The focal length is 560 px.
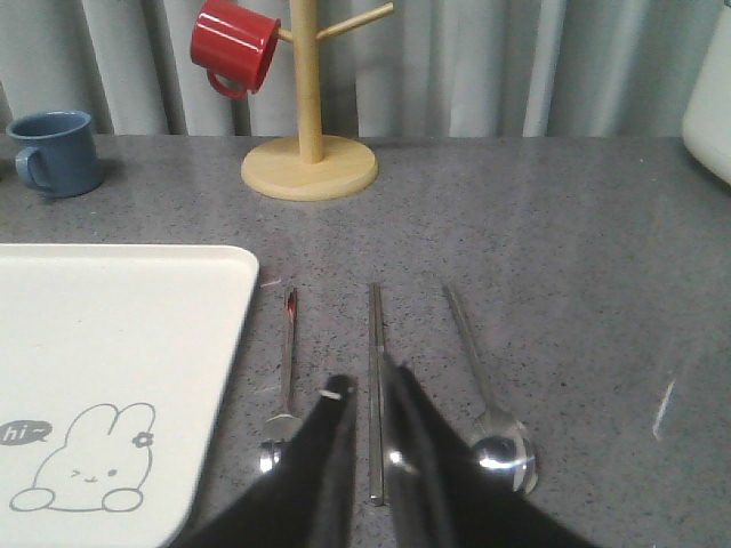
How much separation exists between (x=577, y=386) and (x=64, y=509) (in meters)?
0.299

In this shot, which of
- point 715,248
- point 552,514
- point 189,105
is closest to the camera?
point 552,514

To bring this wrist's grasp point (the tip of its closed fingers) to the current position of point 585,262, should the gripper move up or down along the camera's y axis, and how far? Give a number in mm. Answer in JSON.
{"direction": "up", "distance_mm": 31}

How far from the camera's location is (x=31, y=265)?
0.466 m

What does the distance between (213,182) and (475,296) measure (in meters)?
0.315

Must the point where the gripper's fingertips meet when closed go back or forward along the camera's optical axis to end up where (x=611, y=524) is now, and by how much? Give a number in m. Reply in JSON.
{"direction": "forward", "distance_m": 0.166}

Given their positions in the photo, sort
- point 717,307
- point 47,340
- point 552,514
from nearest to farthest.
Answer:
1. point 552,514
2. point 47,340
3. point 717,307

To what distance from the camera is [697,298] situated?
430 mm

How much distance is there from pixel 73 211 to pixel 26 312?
0.157 meters

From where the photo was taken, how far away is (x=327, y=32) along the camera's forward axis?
54.1 cm

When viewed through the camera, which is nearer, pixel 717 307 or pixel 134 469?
pixel 134 469

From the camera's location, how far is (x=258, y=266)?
1.442 feet

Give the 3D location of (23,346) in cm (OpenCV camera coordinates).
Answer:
(-23.0, 5.8, 38.6)

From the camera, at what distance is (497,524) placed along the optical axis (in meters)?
0.064

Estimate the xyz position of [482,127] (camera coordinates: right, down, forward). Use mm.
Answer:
(147, -163, 689)

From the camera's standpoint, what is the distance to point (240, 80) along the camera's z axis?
1.804ft

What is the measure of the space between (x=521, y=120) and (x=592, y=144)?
0.291 feet

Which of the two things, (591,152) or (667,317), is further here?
(591,152)

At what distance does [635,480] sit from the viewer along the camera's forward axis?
0.993 feet

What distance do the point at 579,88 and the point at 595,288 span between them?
343 millimetres

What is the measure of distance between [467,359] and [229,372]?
156mm

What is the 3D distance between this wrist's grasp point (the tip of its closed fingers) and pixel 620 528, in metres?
0.230

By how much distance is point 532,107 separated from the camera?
68.3cm

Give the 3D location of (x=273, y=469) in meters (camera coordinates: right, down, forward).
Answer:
(-0.012, 0.029, 0.079)

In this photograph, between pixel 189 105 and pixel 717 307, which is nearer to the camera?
pixel 717 307

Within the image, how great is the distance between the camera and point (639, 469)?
12.12 inches

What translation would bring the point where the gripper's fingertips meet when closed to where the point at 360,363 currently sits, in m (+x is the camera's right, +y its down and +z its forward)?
(-0.004, 0.037, 0.258)
